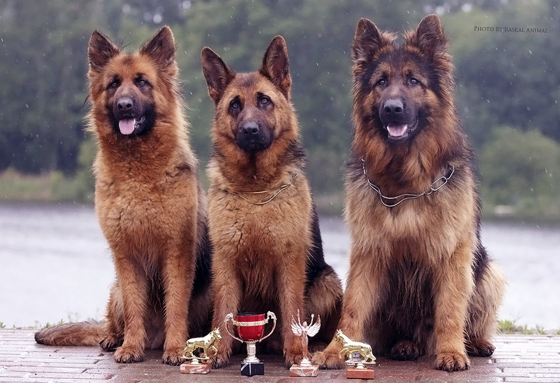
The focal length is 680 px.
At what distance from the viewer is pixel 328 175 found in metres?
18.5

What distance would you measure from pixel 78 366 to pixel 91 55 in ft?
7.18

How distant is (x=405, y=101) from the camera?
4180mm

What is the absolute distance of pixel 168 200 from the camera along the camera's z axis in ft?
15.1

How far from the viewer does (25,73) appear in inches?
953

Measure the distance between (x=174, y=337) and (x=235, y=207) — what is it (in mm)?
982

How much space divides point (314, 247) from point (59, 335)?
2119 millimetres

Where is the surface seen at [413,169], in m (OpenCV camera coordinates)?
(0.87, -0.14, 4.41)

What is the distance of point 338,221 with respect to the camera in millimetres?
21438

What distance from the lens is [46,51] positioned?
24.7 m

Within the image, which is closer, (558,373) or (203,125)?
(558,373)

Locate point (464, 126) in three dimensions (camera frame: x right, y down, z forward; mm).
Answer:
(1282, -450, 4699)

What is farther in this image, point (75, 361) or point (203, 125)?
point (203, 125)

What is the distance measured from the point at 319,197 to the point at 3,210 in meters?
13.6

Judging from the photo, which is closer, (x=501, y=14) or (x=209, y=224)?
(x=209, y=224)

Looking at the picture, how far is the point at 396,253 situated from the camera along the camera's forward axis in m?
4.45

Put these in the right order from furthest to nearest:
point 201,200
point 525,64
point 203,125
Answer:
point 525,64, point 203,125, point 201,200

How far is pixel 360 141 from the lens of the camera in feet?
15.0

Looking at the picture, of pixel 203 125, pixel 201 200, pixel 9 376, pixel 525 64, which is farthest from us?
pixel 525 64

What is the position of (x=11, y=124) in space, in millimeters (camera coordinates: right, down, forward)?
(-8777, -2197, 22156)

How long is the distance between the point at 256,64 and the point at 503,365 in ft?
57.4

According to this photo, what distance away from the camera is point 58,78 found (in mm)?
23281

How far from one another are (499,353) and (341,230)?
16.3 metres
